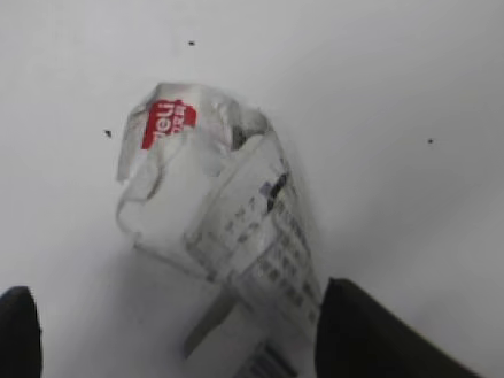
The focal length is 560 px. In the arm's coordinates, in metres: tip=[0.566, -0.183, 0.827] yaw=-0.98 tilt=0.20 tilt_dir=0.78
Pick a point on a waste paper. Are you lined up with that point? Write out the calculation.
Waste paper: pixel (218, 222)
Spot straight below the gripper: (183, 260)
Offset right in the image ≈ 0.010 m
Offset up in the image ≈ 0.014 m
Image right, in the arm's axes = (cos(yaw), sin(yaw)) = (cos(-0.98), sin(-0.98)) = (0.557, -0.830)
Image up, in the arm's axes = (-sin(yaw), cos(yaw)) = (0.830, 0.557)
Move = offset right × image right + offset up × image up = 0.010 × (0.557, -0.830) + 0.014 × (0.830, 0.557) = (0.017, -0.001) m
Target = tip + move = (0.566, -0.183) + (0.017, -0.001) = (0.583, -0.184) m
Length of the move = √(0.017² + (-0.001)²) = 0.017 m
Lined up (within 0.02 m)? 0.017 < 0.02, so yes
